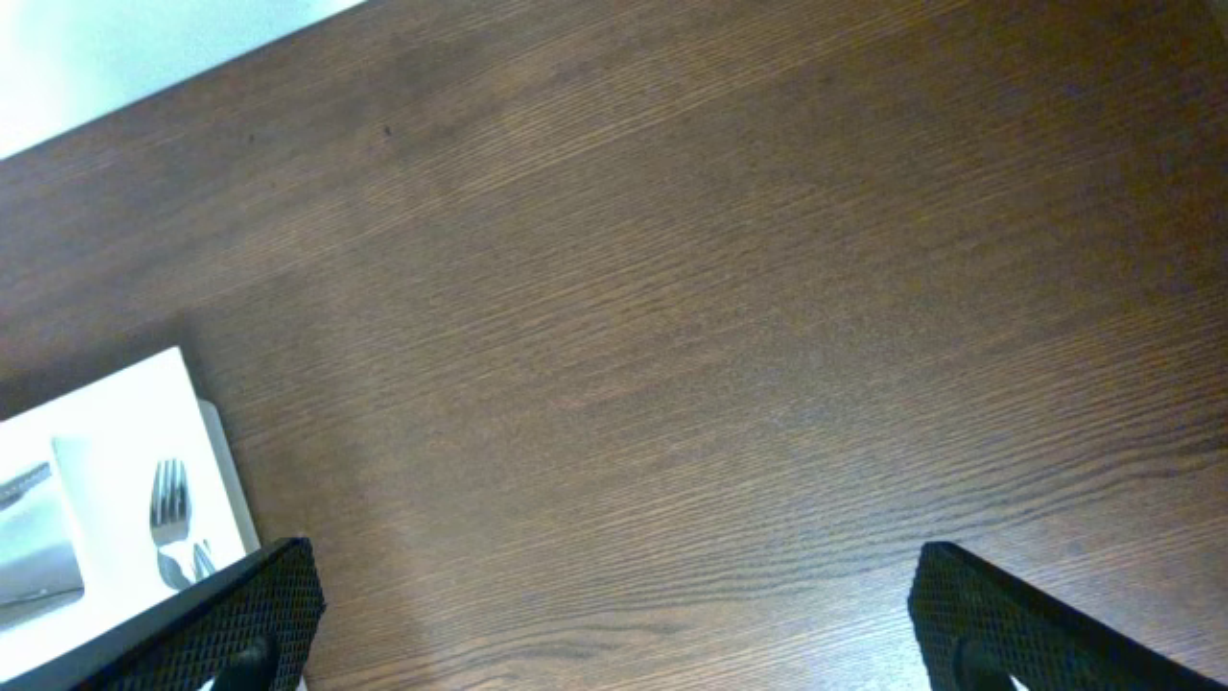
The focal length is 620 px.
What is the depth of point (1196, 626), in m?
0.308
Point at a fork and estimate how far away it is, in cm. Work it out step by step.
Position in the image: (173, 500)
Edge pixels: (170, 459), (170, 586)
Span in the image = 586 - 459 = 127 px
Real span: about 7.3 cm
Depth = focal length * real span / span in the image = 620 * 7.3 / 127 = 35.6 cm
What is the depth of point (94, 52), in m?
0.365
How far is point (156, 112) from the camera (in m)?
0.406
